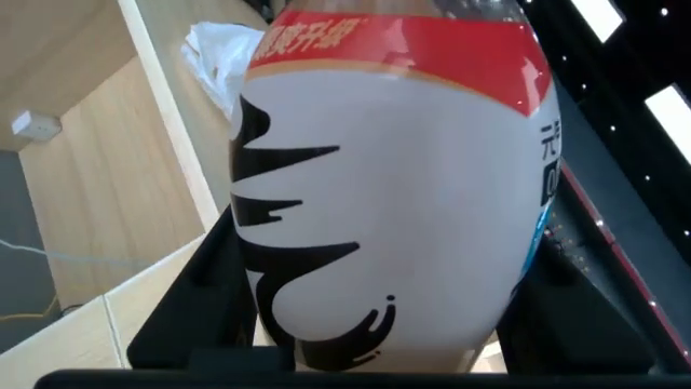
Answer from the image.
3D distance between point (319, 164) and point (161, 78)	339 millimeters
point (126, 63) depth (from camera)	987 millimeters
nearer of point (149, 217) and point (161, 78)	Point (161, 78)
